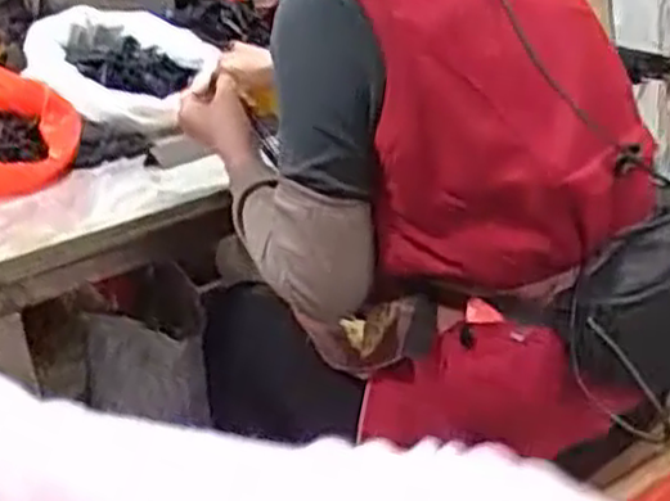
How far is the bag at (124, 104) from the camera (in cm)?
150.2
